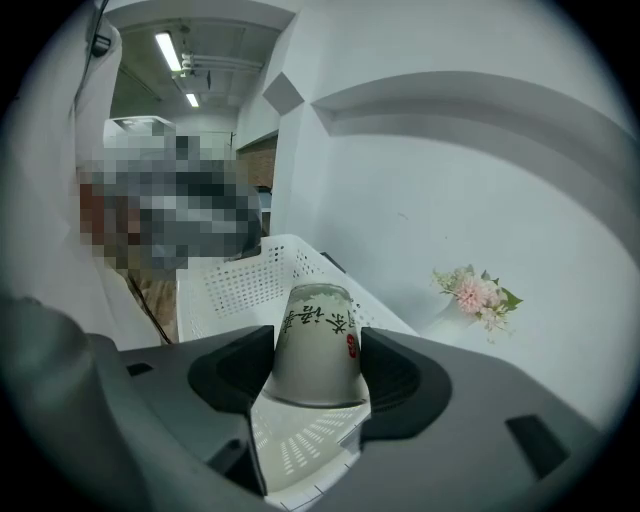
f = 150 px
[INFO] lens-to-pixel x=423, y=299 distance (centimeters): 49.7
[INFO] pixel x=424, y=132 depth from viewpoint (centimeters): 38.2
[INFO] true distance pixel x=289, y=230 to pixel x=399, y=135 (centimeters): 84.5
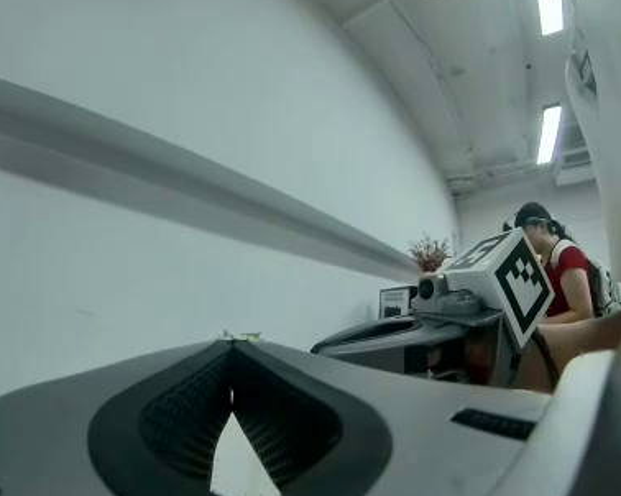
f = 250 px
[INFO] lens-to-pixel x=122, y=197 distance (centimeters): 53.6
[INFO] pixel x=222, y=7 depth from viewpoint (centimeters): 66.8
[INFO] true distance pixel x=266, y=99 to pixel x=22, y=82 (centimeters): 75.8
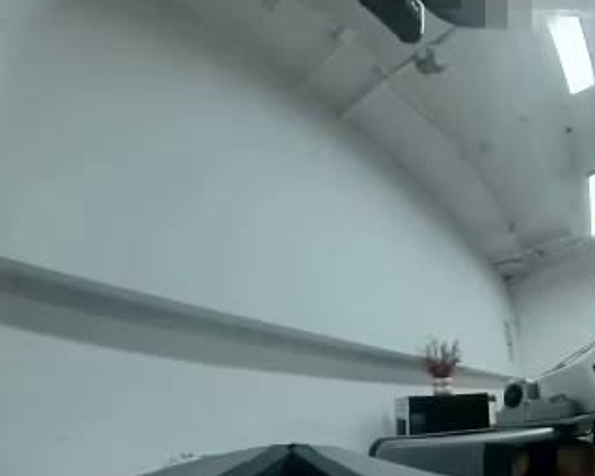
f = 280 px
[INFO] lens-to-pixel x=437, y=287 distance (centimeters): 197.5
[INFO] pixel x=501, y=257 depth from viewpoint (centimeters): 346.8
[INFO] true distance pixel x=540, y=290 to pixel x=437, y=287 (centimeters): 284.5
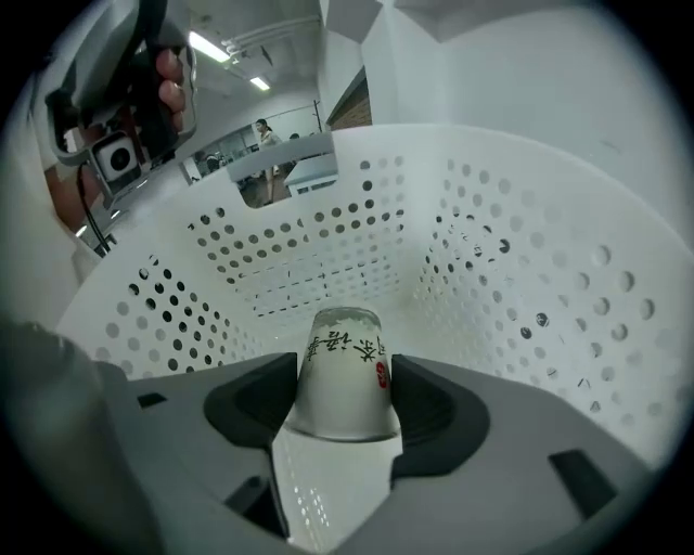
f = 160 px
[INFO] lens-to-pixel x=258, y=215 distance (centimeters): 11.7
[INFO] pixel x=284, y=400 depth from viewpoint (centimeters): 7.1
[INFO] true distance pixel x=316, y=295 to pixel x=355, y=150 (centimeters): 14.9
